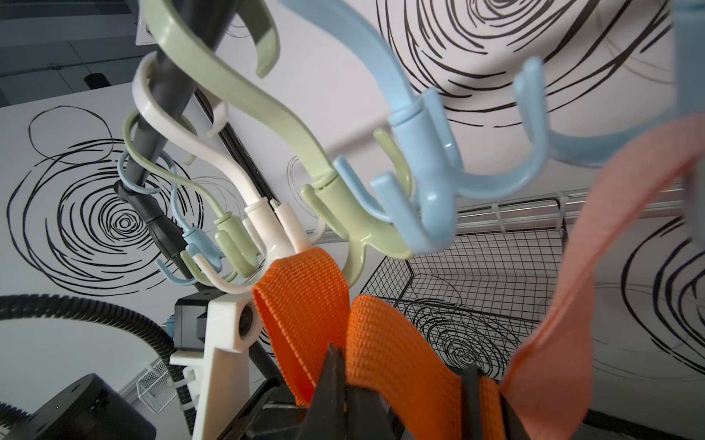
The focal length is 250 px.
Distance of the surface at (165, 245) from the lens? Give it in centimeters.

31 centimeters.

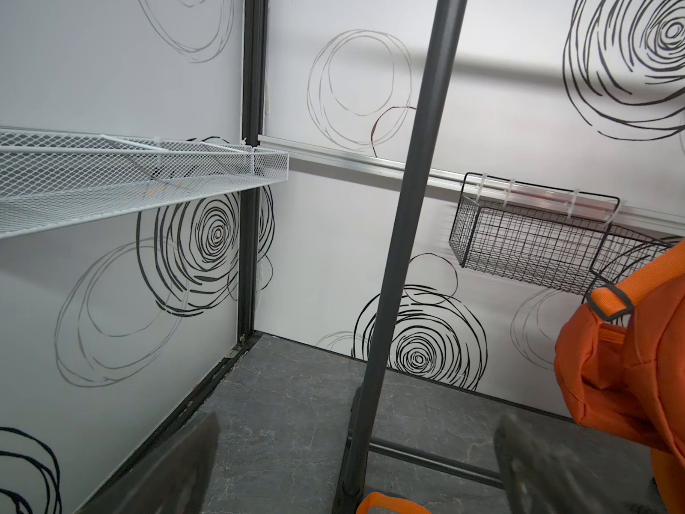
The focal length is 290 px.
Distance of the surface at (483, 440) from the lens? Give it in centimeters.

52 centimeters.

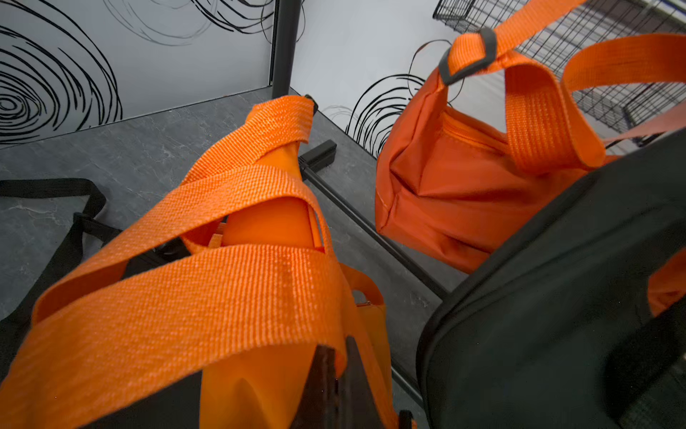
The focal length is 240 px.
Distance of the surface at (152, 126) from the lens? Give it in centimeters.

47 centimeters.

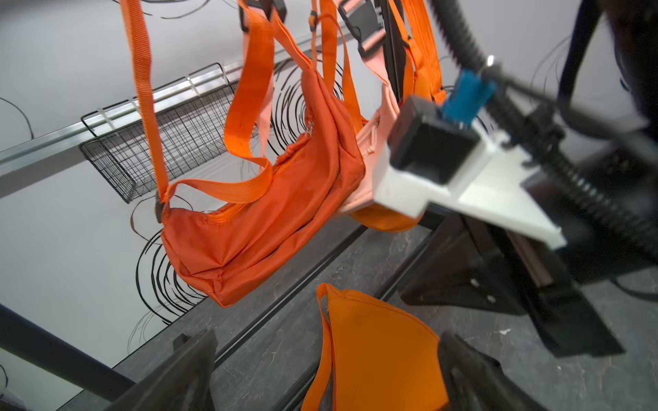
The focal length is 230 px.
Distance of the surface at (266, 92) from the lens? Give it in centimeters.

29 centimeters.

